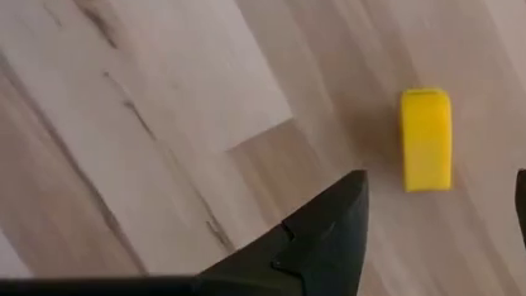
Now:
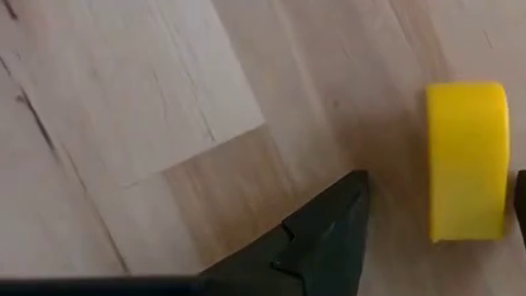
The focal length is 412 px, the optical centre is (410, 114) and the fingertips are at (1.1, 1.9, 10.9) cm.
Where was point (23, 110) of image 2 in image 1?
[129, 113]
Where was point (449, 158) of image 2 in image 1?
[415, 145]
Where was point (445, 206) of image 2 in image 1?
[414, 172]
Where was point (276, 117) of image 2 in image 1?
[301, 112]
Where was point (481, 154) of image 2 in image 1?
[435, 143]
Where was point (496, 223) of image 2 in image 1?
[447, 180]
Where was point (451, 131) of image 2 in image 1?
[416, 128]
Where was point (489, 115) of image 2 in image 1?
[440, 118]
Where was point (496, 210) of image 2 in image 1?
[447, 173]
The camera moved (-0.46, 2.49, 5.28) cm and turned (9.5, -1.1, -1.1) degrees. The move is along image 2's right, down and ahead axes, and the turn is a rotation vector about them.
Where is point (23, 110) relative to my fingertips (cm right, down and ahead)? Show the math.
Match in image 1: (129, 113)
Lens distortion: small
Corrected for the turn = (129, 113) rotated by (-9.5, 1.1, 1.1) degrees = (137, 176)
Parallax in x = 137 - 23 = 114 px
Pixels from centre = 137 - 410 = -273 px
Depth = (focal length · move right - pixels from centre · move ahead) / parallax = (412 · (-0.46) - (-273) · 5.28) / 114 = (-189.52 - (-1441.44)) / 114 = 1251.92 / 114 = 11.0 cm
Right of the camera ≈ -10.5 cm
Down from the camera ≈ -0.1 cm
From the fingertips = (right, down, depth) - fingertips = (-10.5, -0.1, 11.0) - (1.1, 1.9, 10.9) = (-11.6, -2.0, 0.1) cm
Would closing now pinch that exact spot? no
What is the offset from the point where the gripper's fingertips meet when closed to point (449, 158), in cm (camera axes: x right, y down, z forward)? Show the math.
Match in image 1: (415, 145)
Lens distortion: small
Corrected for the turn = (415, 145) rotated by (-9.5, 1.1, 1.1) degrees = (422, 215)
Parallax in y = 215 - 158 = 57 px
Pixels from centre = 215 - 114 = 101 px
Depth = (focal length · move down - pixels from centre · move ahead) / parallax = (412 · 2.49 - 101 · 5.28) / 57 = (1025.88 - 533.28) / 57 = 492.6 / 57 = 8.6 cm
Right of the camera = (x - centre x) · depth / focal length = (449 - 410) · 8.6 / 412 = 0.8 cm
Down from the camera = (y - centre y) · depth / focal length = (158 - 114) · 8.6 / 412 = 0.9 cm
From the fingertips = (right, down, depth) - fingertips = (0.8, 0.9, 8.6) - (1.1, 1.9, 10.9) = (-0.3, -1.0, -2.3) cm
Would closing now pinch that exact spot? maybe
